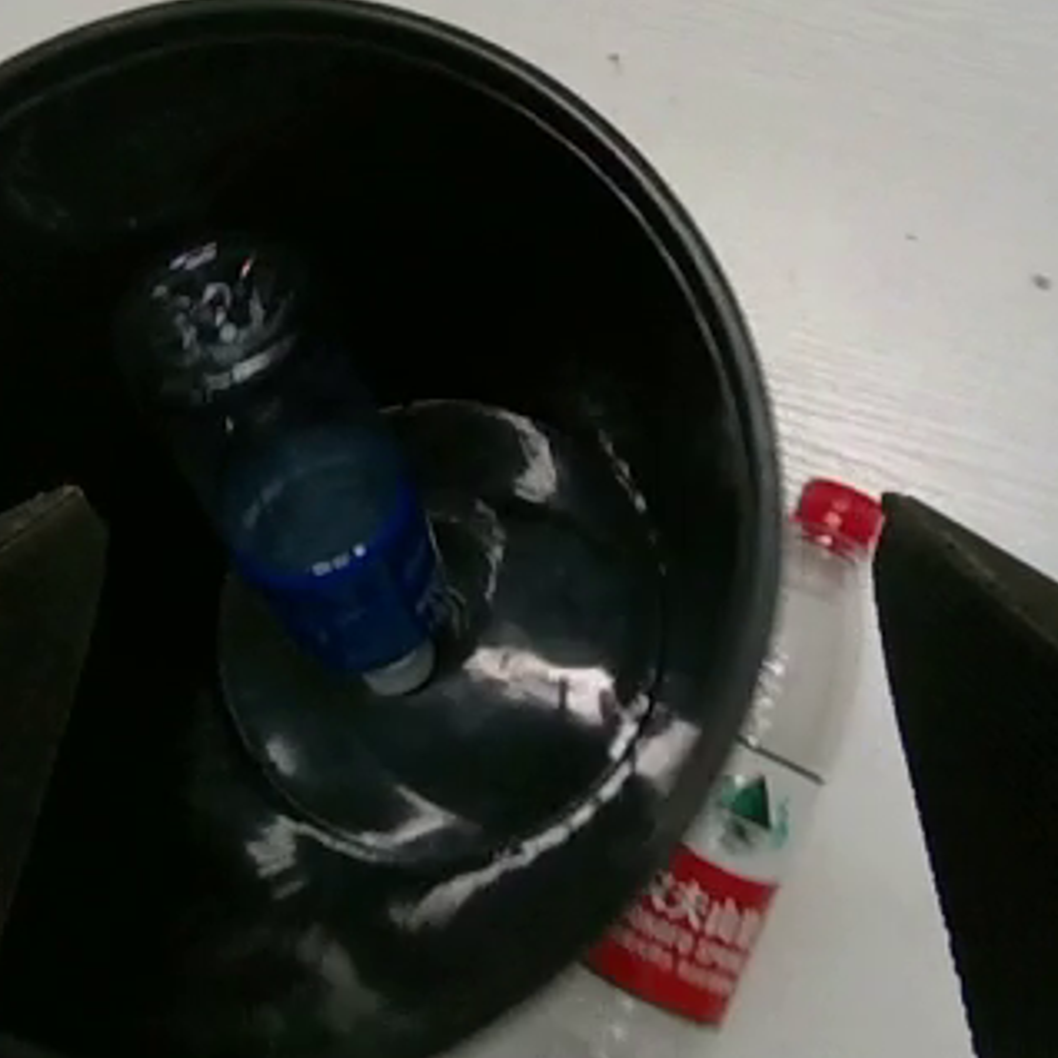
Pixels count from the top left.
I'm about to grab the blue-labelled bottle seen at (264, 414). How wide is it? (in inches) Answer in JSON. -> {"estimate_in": 2.3}
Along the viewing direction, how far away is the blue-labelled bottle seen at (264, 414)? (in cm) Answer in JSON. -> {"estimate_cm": 37.6}
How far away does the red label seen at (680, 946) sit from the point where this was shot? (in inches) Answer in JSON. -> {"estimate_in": 16.8}
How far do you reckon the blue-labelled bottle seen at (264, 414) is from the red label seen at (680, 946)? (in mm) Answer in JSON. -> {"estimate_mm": 222}
